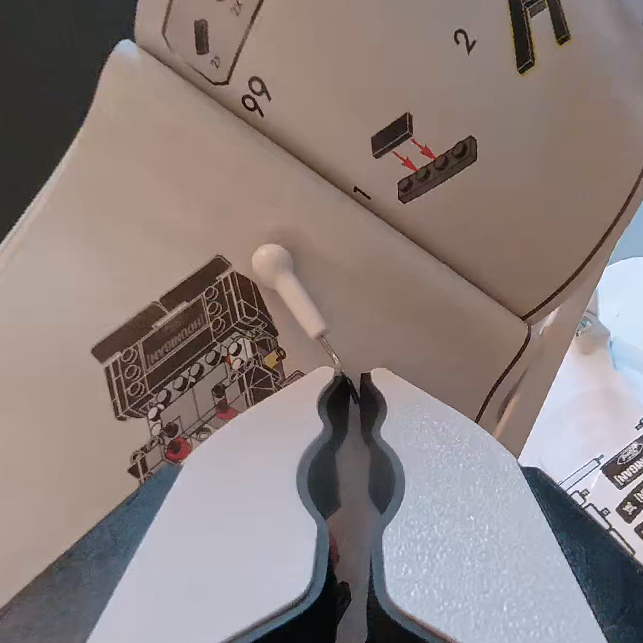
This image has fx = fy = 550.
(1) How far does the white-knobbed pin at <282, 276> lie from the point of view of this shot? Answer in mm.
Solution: ~139mm
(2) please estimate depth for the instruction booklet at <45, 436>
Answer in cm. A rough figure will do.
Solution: ~13cm
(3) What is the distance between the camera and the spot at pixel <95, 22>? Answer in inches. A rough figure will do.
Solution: ~6in
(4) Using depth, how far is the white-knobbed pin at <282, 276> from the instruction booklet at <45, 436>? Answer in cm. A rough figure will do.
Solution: ~7cm
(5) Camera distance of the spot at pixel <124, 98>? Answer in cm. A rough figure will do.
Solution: ~14cm
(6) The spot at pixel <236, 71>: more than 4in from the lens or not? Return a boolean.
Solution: true
